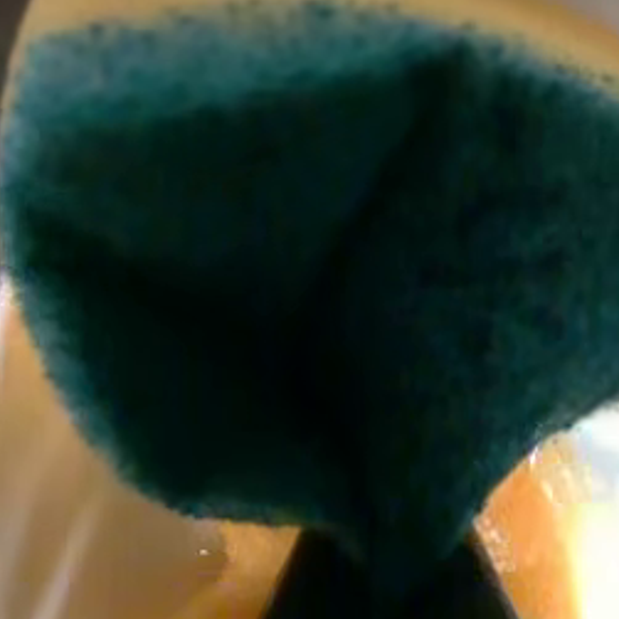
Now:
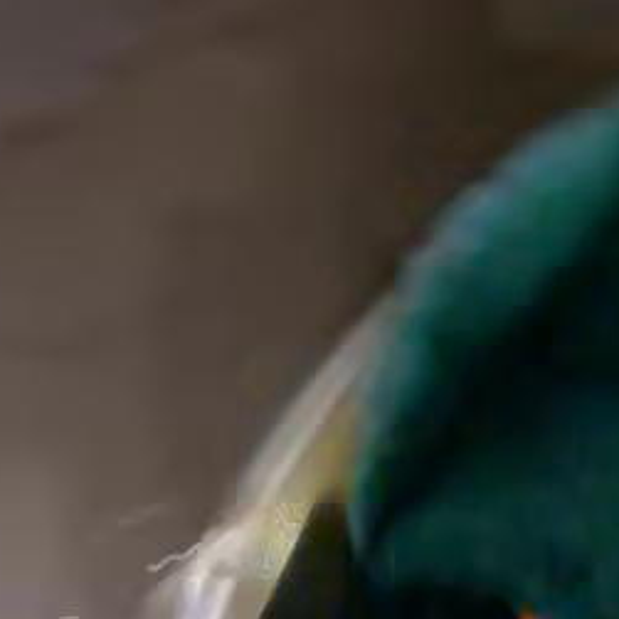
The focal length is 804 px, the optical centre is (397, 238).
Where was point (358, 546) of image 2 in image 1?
on the gripper
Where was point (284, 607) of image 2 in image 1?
on the gripper
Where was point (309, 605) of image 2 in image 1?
on the gripper
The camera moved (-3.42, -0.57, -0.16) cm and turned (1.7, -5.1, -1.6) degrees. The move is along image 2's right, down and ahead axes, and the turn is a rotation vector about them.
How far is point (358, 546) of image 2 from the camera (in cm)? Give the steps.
In image 1: it moves with the camera, so can't triangulate
Estimated depth ≈ 8.3 cm
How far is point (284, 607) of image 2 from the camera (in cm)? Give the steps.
In image 1: it moves with the camera, so can't triangulate
Estimated depth ≈ 6.5 cm
